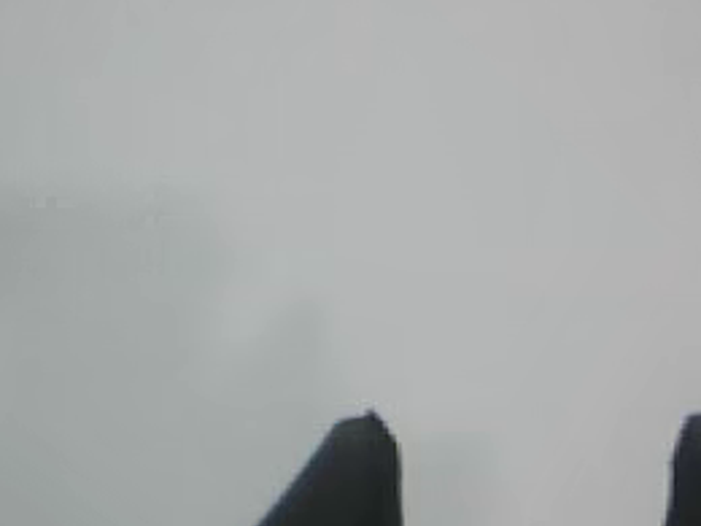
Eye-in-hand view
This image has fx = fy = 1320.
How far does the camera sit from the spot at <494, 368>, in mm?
403
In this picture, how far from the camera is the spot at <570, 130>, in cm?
45.0
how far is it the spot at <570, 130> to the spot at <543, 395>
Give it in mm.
102
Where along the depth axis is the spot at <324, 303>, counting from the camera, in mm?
424
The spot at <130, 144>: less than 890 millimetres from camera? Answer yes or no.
yes
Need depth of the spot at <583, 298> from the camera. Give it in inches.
16.2
